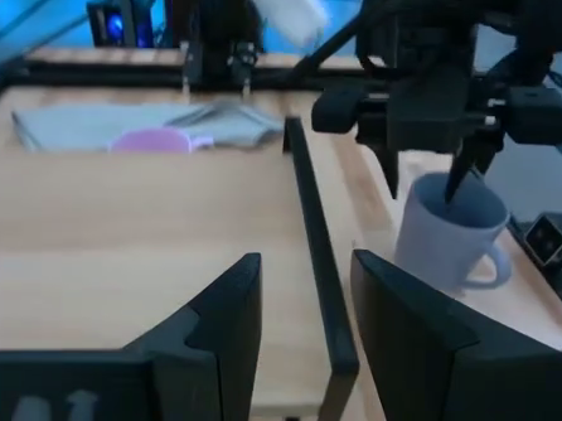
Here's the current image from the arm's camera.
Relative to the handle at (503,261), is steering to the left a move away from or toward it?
away from

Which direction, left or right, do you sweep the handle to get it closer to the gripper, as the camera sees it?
left

